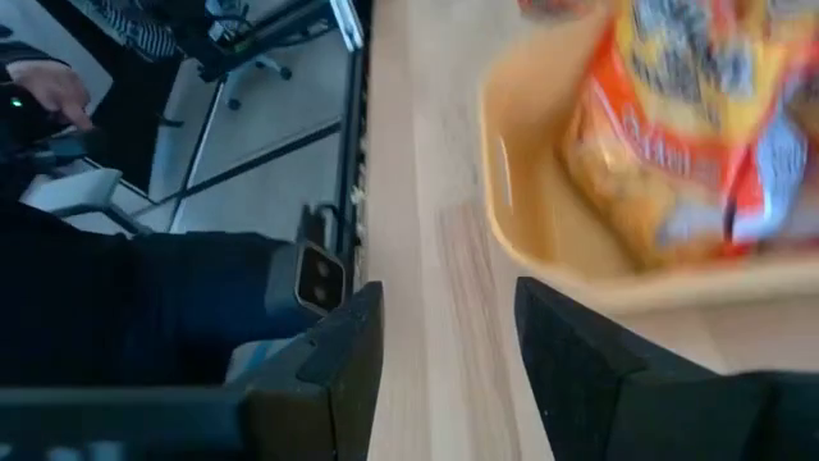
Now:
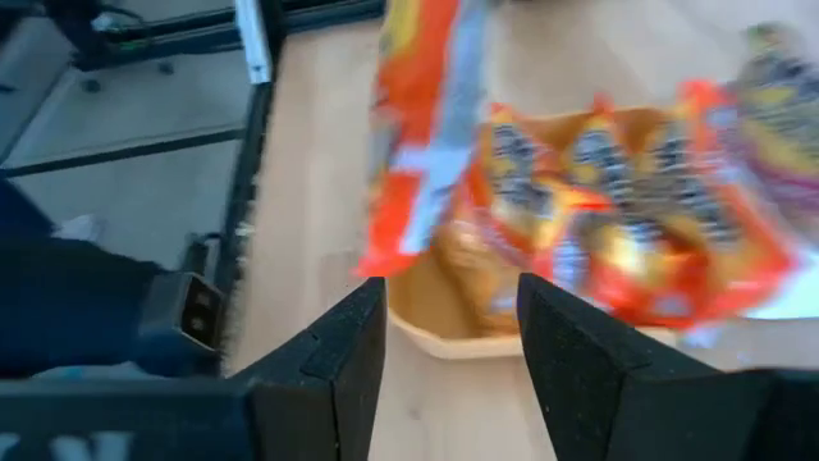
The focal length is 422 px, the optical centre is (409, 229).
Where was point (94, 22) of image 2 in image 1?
[210, 33]
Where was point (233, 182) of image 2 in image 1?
[343, 151]
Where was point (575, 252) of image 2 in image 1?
[786, 140]
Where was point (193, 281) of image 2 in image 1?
[309, 251]
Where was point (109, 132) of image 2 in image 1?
[252, 141]
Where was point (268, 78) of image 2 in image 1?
[361, 42]
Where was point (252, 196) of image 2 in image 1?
[362, 160]
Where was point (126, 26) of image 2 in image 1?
[234, 30]
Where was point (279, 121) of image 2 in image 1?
[378, 80]
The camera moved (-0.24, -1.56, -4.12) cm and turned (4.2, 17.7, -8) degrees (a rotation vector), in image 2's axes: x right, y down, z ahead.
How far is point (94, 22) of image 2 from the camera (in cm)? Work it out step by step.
Same point in image 1: (210, 33)
Lens distortion: small
Without the rotation = (210, 33) rotated by (-4.2, -17.7, 8) degrees = (66, -8)
Disparity in y = -8 - 22 = -30 px
Pixels from centre = -8 - 229 = -237 px
Depth = (focal length × move down - pixels from centre × move ahead) / disparity = (422 × (-1.56) - (-237) × (-4.12)) / (-30) = (-658.32 - 976.44) / (-30) = -1634.76 / (-30) = 54.5 cm
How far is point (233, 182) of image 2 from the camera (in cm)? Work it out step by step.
Same point in image 1: (343, 151)
Lens distortion: small
Without the rotation = (343, 151) rotated by (-4.2, -17.7, 8) degrees = (211, 158)
Disparity in y = 158 - 182 = -24 px
Pixels from centre = 158 - 229 = -71 px
Depth = (focal length × move down - pixels from centre × move ahead) / disparity = (422 × (-1.56) - (-71) × (-4.12)) / (-24) = (-658.32 - 292.52) / (-24) = -950.84 / (-24) = 39.6 cm
